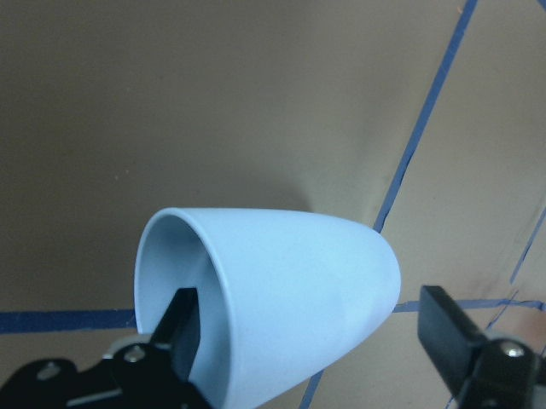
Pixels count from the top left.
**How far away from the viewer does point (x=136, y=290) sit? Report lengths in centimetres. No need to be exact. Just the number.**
16

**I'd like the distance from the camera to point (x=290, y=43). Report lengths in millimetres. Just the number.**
180

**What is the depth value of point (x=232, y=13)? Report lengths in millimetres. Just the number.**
161

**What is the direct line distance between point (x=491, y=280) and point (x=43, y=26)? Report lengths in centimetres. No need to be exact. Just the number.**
41

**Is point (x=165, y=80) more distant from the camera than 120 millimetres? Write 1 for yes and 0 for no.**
1

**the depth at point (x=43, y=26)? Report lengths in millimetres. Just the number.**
129

